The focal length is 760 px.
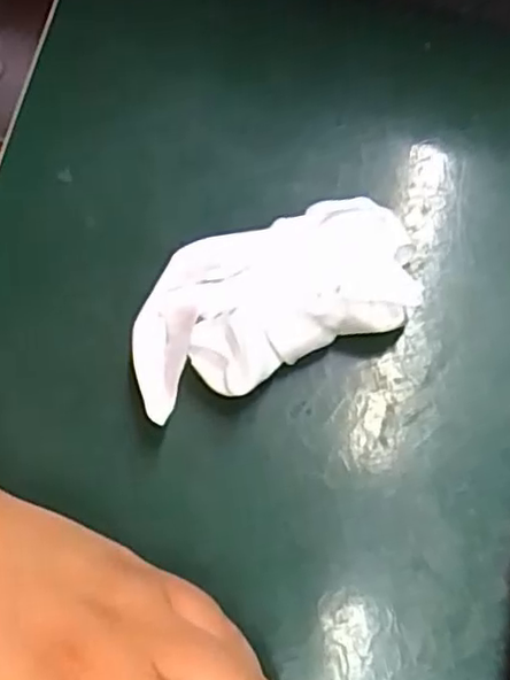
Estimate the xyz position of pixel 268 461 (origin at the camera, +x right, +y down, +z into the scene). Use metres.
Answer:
(0.004, 0.038, 0.235)

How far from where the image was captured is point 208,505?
23.1 centimetres

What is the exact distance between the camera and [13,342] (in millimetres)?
252

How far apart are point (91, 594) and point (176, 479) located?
53 millimetres

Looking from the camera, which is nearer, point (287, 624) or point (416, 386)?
point (287, 624)

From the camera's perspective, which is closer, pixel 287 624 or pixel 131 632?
pixel 131 632

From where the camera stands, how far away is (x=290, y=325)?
0.743ft

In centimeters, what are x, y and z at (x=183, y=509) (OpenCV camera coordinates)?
(-2.2, 5.2, 23.1)

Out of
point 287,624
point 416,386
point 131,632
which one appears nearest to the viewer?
point 131,632

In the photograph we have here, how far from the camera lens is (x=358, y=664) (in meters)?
0.216

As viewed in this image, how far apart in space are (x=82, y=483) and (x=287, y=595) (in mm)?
71

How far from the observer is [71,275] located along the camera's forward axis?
0.856 ft

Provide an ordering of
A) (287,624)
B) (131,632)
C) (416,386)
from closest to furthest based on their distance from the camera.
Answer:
(131,632), (287,624), (416,386)

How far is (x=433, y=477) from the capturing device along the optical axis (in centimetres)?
23.1

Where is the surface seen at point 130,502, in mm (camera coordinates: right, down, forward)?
(-38, 50, 232)

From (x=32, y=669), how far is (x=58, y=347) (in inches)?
4.42

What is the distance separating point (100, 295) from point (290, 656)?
12.9cm

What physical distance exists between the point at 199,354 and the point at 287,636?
86 millimetres

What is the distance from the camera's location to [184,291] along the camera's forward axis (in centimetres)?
22.5

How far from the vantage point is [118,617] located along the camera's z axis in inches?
7.30

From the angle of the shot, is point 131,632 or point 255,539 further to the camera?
point 255,539

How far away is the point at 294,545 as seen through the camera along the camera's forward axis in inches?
8.91

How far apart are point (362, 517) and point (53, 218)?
0.470ft
